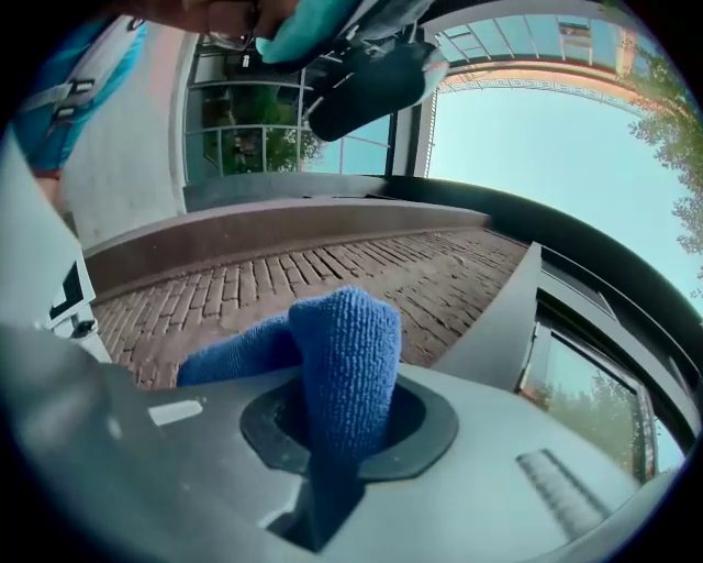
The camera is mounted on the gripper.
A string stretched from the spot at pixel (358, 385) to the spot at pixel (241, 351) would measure 79 mm.
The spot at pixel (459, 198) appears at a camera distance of 2866 mm.
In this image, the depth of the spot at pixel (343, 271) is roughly 718 mm.
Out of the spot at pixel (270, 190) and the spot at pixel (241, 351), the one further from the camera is the spot at pixel (270, 190).
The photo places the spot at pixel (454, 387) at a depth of 64 mm.
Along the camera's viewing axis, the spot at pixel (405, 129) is 3828 mm out.
